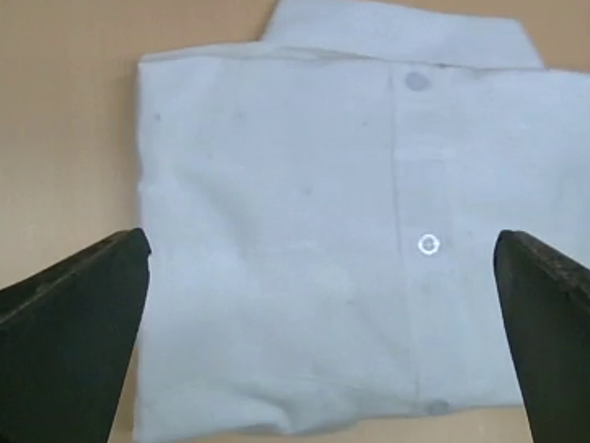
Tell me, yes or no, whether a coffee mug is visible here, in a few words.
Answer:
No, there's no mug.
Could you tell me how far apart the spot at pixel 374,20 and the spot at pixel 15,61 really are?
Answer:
Around 0.192 m, point to point.
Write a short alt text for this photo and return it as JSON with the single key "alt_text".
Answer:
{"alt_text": "A folded pale button-up shirt lying on a tan surface, with dark gripper fingers at the left and right edges."}
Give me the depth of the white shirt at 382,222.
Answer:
It's roughly 0.331 m from the lens.
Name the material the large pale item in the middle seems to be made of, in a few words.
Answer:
Woven fabric, perhaps cotton
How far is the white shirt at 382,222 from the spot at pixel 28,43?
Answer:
Looks like 0.201 m.
